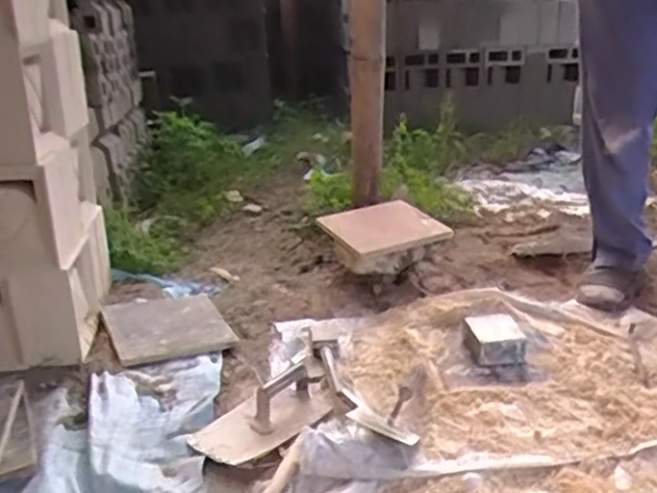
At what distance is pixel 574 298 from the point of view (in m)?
1.553

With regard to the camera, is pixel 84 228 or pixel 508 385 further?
pixel 84 228

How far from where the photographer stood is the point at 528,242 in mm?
1822

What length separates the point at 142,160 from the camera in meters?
2.128

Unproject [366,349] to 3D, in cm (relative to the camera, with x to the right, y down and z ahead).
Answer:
(7.6, 20.3, 135.2)

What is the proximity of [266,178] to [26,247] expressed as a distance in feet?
4.307

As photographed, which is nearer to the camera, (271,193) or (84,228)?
(84,228)

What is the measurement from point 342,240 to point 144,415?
25.42 inches

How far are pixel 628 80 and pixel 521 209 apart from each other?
0.784 m

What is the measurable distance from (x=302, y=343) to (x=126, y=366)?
0.339m

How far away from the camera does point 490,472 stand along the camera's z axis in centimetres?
101.2

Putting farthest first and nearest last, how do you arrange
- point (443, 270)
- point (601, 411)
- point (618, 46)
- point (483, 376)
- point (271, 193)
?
point (271, 193) > point (443, 270) > point (618, 46) > point (483, 376) > point (601, 411)

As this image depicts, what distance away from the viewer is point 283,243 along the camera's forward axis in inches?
75.18

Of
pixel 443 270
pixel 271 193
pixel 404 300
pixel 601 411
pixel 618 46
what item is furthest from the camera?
pixel 271 193

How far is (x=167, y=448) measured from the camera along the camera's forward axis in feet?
3.535

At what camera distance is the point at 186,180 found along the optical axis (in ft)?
6.943

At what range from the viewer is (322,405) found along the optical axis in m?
1.171

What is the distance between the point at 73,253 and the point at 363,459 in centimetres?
65.9

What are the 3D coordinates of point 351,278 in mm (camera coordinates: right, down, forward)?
(56, 77, 1642)

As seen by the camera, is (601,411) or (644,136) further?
(644,136)

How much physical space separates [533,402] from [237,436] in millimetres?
502

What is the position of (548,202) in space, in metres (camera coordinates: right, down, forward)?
(0.704, -0.140, 2.182)

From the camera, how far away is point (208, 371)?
1266 mm
